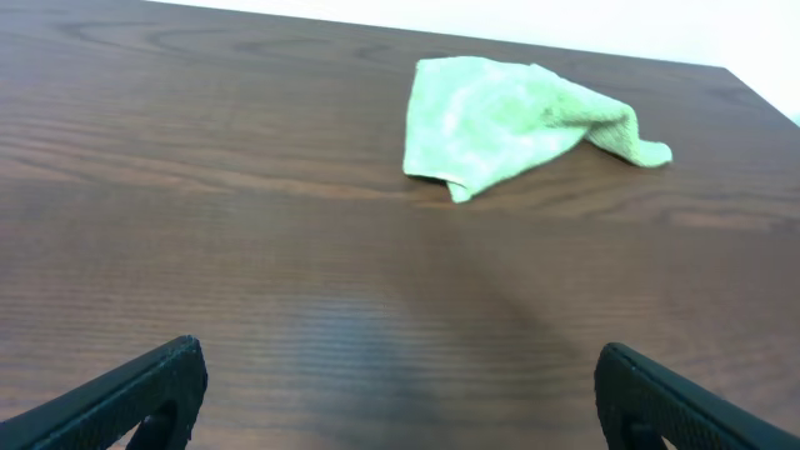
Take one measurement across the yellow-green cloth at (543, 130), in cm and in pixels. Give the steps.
Real size ≈ 21.0 cm
Edges: (405, 130), (638, 130)
Apparent size = 638 − 405 = 233 px
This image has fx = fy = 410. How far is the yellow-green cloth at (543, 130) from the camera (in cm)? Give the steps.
Depth = focal length × real size ÷ apparent size = 410 × 21.0 ÷ 233 = 37.0 cm
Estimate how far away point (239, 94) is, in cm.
40.2
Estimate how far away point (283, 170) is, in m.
0.33
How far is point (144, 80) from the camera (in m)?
0.40
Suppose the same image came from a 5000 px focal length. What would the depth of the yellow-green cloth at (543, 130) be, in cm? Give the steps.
Depth = focal length × real size ÷ apparent size = 5000 × 21.0 ÷ 233 = 450.6 cm
